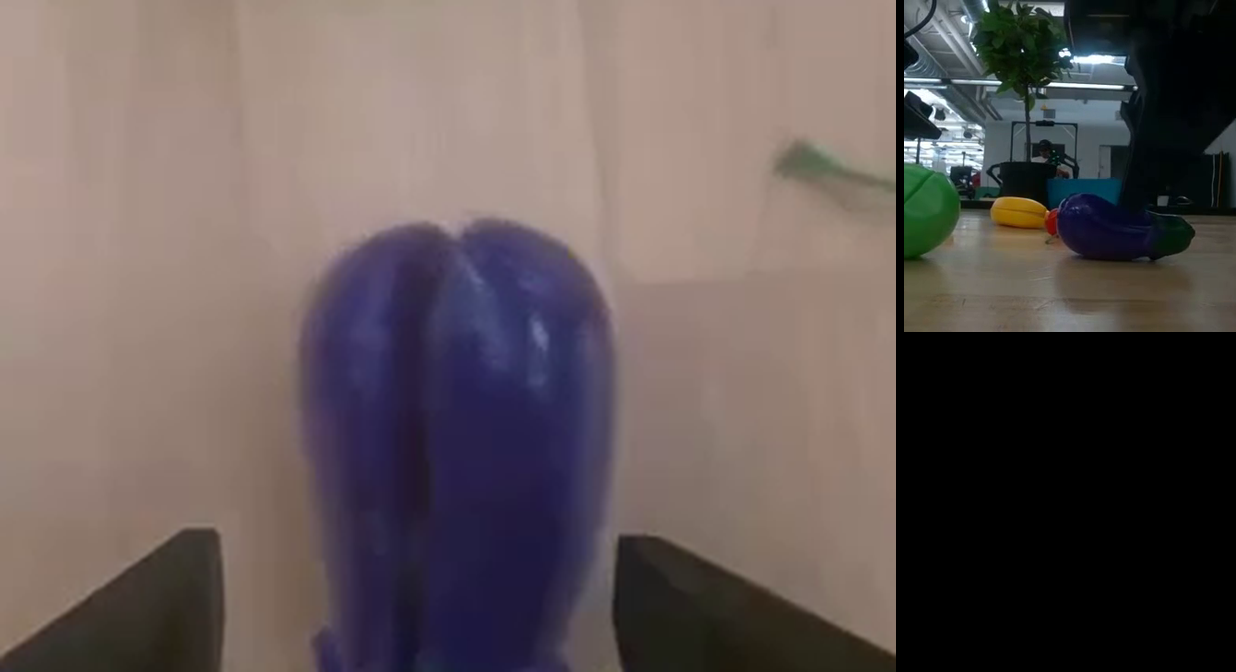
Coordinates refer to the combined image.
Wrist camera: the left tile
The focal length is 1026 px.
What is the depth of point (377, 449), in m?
0.107
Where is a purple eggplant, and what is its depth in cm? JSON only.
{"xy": [459, 456], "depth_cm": 10.5}
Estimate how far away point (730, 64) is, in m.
0.138
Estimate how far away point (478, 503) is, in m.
0.106
